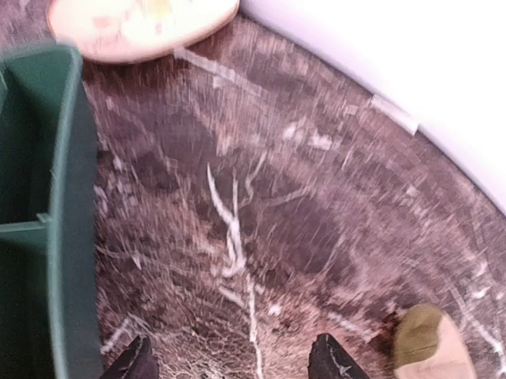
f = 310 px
**Would the green compartment tray @ (29, 358) be on the left or right hand side of a person looking over the camera's shoulder?
[A] left
[B] right**
A

**Hooking the sock @ (433, 363) and towing it leftward across the picture would take it which way, toward the centre or away from the centre?
[A] away from the centre
[B] toward the centre**
B

**Relative to the sock @ (433, 363), is a leftward gripper move in the camera view a move toward or away from it?
[A] toward
[B] away from**
B

